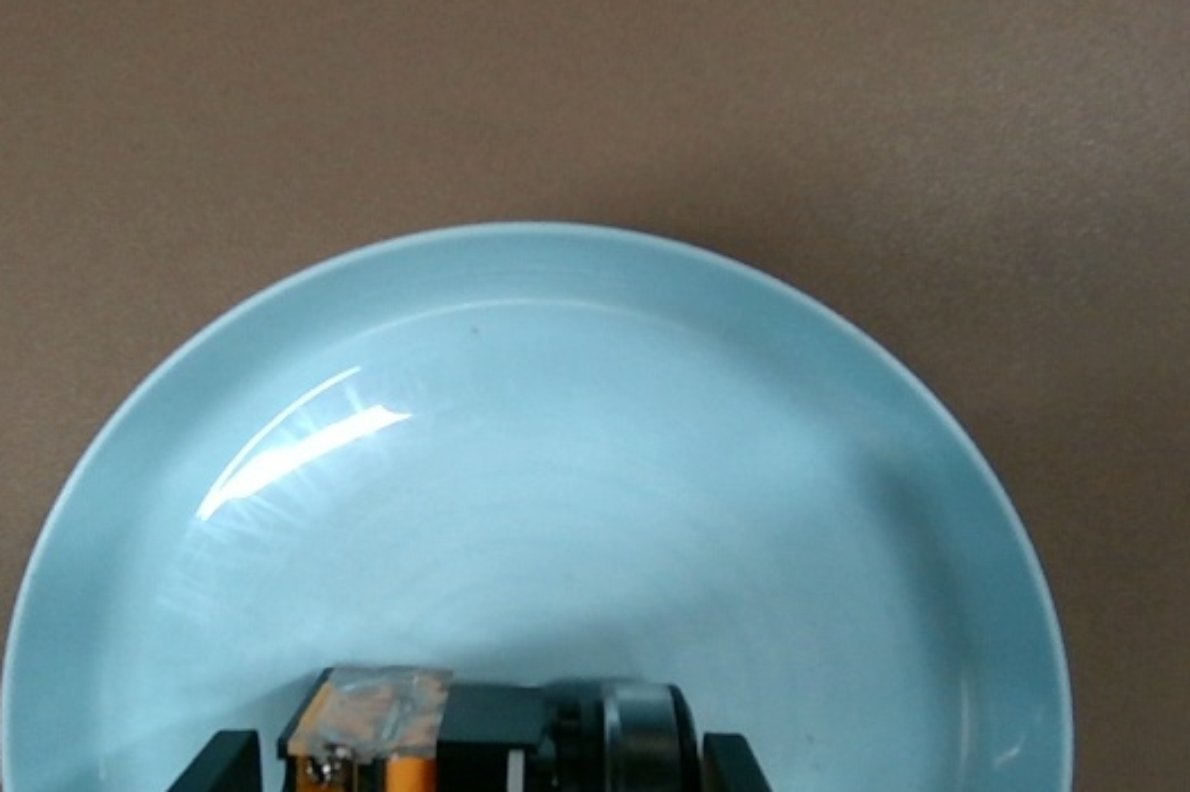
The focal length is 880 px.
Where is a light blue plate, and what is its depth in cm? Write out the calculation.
Position in the image: (510, 451)
Endpoints: (43, 533), (1040, 575)
Size in pixels = sqrt((1040 - 43)^2 + (575 - 533)^2) = 998 px
Physical size: about 16.8 cm
Depth = focal length * physical size / size in pixels = 880 * 16.8 / 998 = 14.8 cm
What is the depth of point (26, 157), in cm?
16.1
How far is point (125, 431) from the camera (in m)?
0.148
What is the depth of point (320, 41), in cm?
15.8
